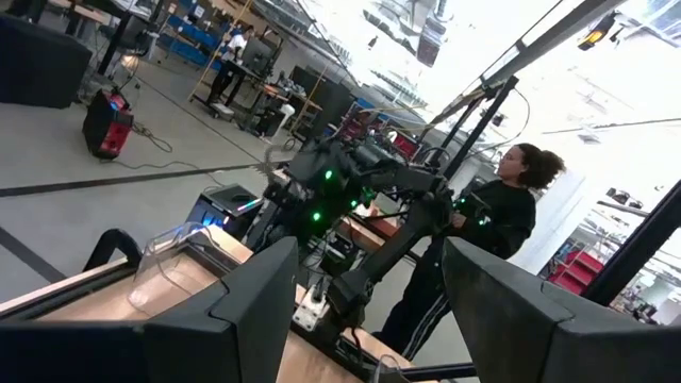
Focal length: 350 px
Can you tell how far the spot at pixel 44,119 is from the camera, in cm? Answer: 268 centimeters
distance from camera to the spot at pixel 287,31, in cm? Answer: 514 centimeters
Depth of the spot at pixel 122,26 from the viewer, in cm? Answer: 367 centimeters
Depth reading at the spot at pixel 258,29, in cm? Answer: 516 centimeters
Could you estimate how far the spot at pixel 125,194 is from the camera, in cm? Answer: 245 centimeters
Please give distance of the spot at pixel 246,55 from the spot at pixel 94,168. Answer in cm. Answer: 339 centimeters
